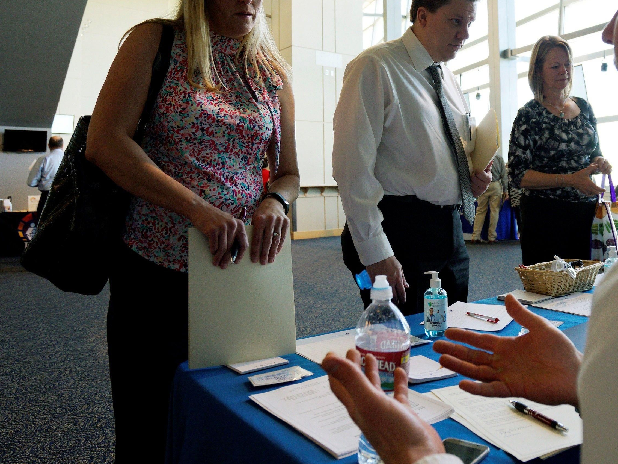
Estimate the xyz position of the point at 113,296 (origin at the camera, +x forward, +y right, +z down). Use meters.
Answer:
(1.26, -0.45, 0.15)

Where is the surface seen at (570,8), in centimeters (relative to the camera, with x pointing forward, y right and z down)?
(784, 423, -360)

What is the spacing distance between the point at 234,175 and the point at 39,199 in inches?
327

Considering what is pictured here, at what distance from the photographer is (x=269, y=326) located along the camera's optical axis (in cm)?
119

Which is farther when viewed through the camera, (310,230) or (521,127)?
(310,230)

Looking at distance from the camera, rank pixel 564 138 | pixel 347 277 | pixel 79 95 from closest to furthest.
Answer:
pixel 564 138 → pixel 347 277 → pixel 79 95

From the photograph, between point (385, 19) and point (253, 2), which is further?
point (385, 19)

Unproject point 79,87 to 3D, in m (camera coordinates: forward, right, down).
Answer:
(13.71, -5.92, -3.77)

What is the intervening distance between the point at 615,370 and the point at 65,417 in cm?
257

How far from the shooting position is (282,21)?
343 inches

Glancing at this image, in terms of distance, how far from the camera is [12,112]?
8.66 meters

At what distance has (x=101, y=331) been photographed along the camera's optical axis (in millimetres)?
3787

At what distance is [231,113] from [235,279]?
1.32ft

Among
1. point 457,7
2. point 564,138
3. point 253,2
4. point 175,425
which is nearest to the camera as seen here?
point 175,425

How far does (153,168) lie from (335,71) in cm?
838

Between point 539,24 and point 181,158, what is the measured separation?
8957 millimetres

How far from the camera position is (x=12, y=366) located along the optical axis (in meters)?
3.15

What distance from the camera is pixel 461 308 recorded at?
1542 millimetres

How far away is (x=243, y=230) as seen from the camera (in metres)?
1.09

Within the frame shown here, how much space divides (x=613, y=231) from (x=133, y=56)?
178 cm

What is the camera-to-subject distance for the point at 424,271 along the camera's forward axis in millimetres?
1735

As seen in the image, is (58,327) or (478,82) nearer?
(58,327)

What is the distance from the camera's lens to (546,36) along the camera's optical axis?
7.74 feet
